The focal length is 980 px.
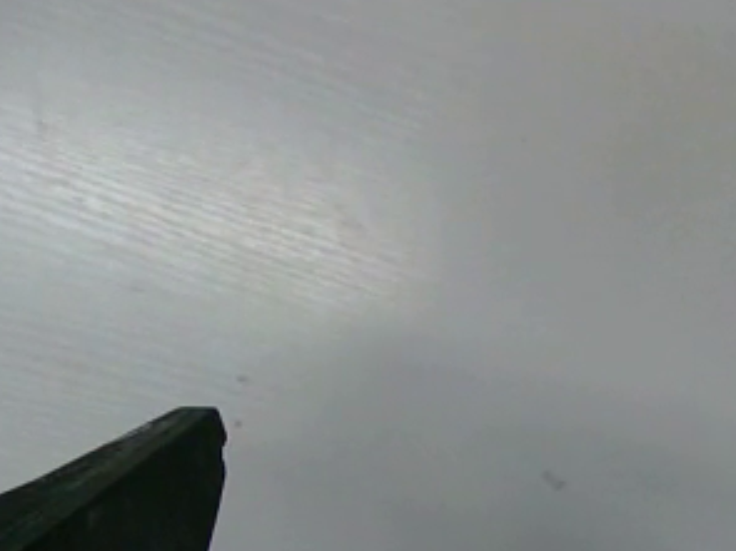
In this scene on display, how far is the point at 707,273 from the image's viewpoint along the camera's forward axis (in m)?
0.357

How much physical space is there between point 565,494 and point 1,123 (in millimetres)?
237

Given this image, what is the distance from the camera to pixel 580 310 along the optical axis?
357 millimetres

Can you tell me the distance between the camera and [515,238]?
1.174 feet

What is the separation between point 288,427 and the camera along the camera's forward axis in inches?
13.99

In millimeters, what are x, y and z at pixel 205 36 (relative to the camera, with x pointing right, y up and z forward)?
(-55, 84, 362)

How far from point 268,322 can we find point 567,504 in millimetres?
128

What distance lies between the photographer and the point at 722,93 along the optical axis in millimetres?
360

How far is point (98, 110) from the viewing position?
1.185ft

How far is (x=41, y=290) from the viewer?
358 mm

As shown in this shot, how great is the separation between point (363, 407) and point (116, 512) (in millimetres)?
241

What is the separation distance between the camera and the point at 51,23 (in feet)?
1.190

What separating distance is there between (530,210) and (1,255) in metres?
0.185

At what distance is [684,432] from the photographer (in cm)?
35.4

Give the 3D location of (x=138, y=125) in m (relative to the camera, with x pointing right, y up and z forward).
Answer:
(-0.078, 0.052, 0.361)

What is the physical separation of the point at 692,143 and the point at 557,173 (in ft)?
0.175

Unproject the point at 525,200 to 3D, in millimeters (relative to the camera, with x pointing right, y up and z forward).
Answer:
(58, 27, 359)

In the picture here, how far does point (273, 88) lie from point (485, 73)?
0.250ft
